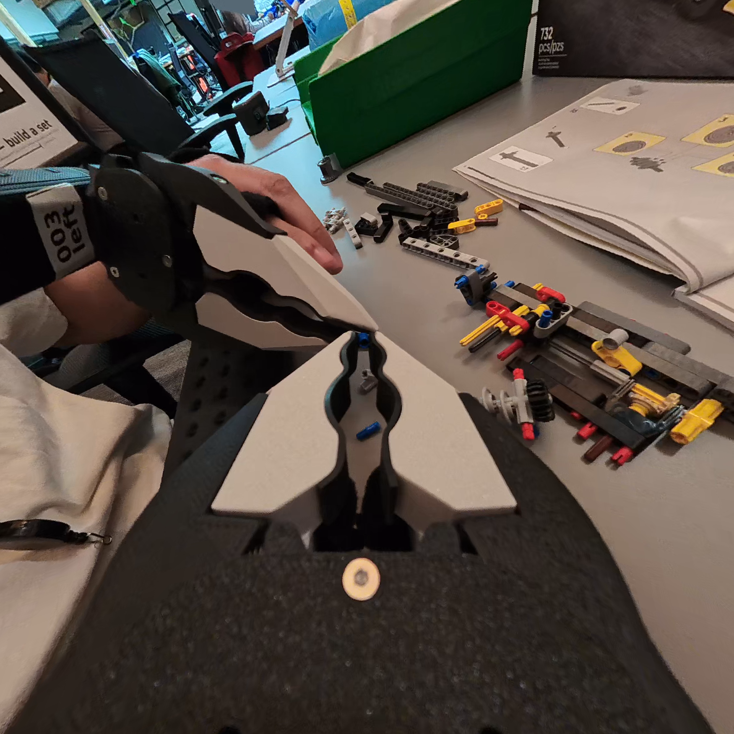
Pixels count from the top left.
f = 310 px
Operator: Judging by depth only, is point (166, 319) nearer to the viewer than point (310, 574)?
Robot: no
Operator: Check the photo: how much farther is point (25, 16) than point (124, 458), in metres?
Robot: 3.838
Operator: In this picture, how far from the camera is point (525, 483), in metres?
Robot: 0.069
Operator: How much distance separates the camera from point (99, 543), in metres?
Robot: 0.199
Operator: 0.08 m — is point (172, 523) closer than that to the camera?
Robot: yes
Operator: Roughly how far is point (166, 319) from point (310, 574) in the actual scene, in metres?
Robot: 0.186
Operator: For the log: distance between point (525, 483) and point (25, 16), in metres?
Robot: 7.695
